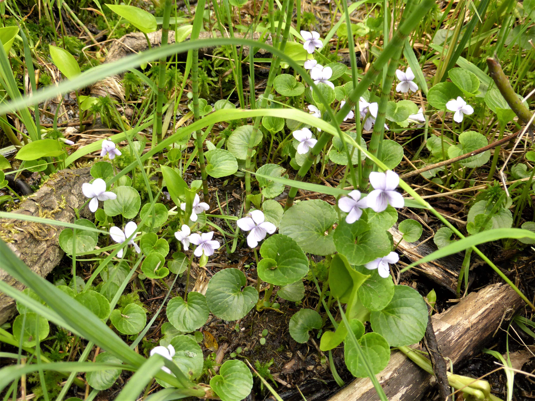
camera depth of the pale purple flower at [384, 191]: 18.6 cm.
the round green leaf at [402, 317] width: 2.8 cm.
grip width for the pale purple flower at [384, 191]: 1.7 cm.
closer: the round green leaf at [402, 317] or the decaying log at [155, 41]: The round green leaf.
